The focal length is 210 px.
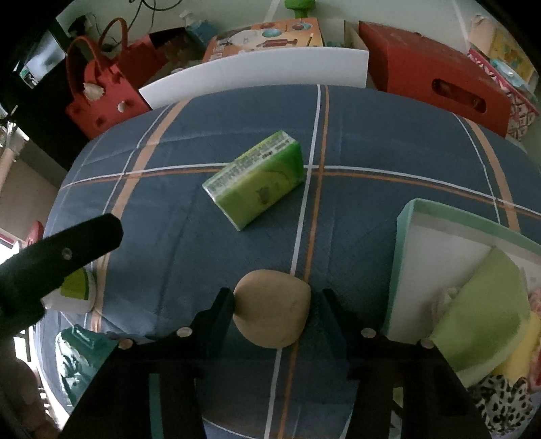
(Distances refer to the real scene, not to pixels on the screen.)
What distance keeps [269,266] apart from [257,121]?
0.156 metres

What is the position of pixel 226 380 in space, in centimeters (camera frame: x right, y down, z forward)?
(-3.4, 10.0, 12.0)

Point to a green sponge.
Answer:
(484,304)

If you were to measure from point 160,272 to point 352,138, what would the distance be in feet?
0.688

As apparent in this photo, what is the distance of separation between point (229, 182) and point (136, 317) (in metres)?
0.145

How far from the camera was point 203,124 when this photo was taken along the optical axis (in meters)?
0.213

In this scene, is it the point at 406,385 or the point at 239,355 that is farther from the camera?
the point at 239,355

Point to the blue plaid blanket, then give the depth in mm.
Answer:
(203, 243), 157 mm

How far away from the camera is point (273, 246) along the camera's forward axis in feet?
0.481

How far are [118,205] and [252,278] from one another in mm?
196

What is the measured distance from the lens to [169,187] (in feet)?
0.608

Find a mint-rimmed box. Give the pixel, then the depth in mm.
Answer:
(402,236), 107 mm

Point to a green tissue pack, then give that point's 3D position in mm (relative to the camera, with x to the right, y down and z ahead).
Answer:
(257, 189), at (-10, -31, 127)

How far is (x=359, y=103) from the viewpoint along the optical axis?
7.37 inches

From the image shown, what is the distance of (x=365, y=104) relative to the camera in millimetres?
186

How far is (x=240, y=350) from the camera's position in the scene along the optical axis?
0.126 meters

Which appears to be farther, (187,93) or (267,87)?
(187,93)

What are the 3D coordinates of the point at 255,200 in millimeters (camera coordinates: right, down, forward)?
(-12, -25, 134)

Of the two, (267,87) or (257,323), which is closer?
(257,323)

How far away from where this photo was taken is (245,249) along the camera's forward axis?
5.89 inches

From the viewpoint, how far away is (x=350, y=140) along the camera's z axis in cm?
16.8
